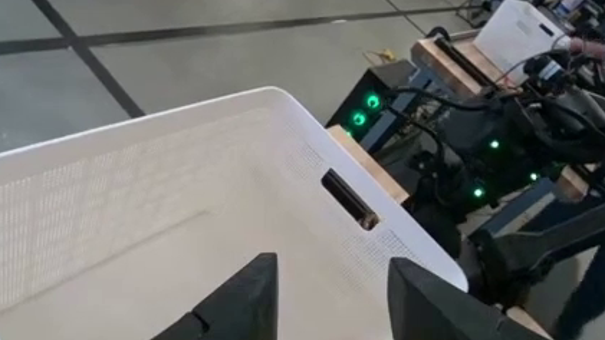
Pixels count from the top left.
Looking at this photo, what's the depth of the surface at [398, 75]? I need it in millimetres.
2273 mm
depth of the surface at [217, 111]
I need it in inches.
17.9 in
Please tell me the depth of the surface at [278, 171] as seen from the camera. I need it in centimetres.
54.7 cm
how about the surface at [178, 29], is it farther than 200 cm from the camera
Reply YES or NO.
YES
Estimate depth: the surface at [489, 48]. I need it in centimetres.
186.1 cm
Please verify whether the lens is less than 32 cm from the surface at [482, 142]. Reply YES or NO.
NO
